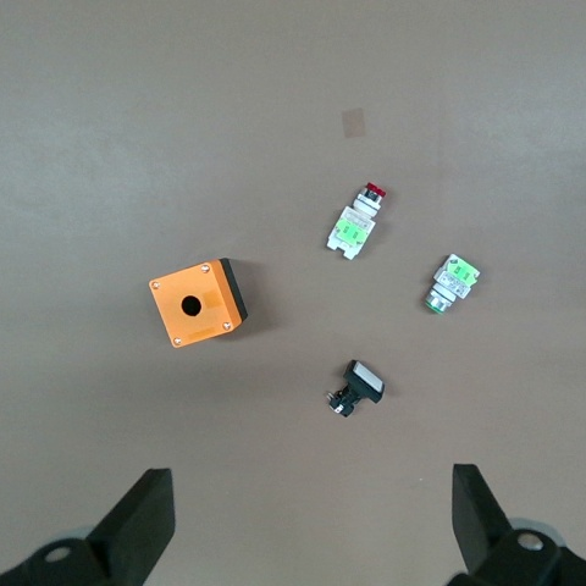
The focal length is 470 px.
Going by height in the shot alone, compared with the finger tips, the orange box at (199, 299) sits higher.
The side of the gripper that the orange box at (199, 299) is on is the left.
